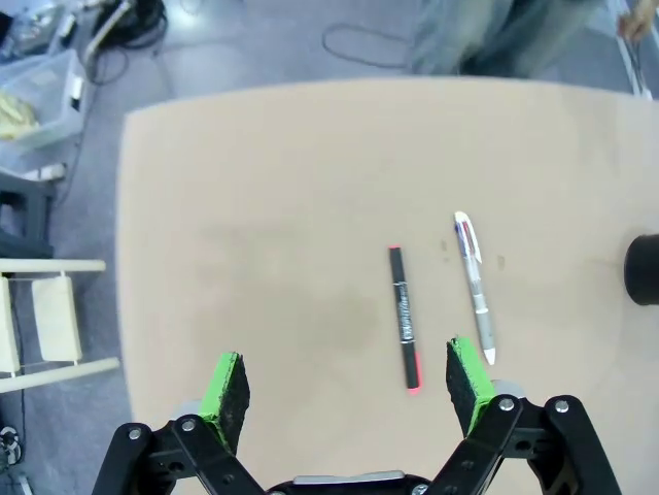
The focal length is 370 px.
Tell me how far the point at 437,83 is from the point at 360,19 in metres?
1.209

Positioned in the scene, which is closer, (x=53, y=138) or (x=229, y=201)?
(x=229, y=201)

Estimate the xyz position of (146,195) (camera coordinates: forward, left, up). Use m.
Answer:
(0.341, 0.182, 0.057)

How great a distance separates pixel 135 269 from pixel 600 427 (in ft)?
1.729

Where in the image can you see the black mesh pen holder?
(644, 269)

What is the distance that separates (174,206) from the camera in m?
0.339

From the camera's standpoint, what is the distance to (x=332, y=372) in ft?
1.055

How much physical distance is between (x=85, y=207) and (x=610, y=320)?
1623 mm

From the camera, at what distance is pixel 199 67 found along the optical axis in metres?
1.295

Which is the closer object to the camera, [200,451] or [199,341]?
[200,451]

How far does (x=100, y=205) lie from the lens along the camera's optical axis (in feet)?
4.182

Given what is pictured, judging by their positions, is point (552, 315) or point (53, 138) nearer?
point (552, 315)

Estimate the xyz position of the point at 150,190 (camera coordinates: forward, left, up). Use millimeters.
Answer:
(341, 178, 62)

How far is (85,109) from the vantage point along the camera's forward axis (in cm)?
130.9

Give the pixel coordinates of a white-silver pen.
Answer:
(475, 285)

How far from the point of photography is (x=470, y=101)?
1.095ft

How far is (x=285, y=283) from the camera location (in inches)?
12.94

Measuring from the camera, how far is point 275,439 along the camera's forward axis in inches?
12.57

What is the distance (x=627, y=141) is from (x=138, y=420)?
627 millimetres
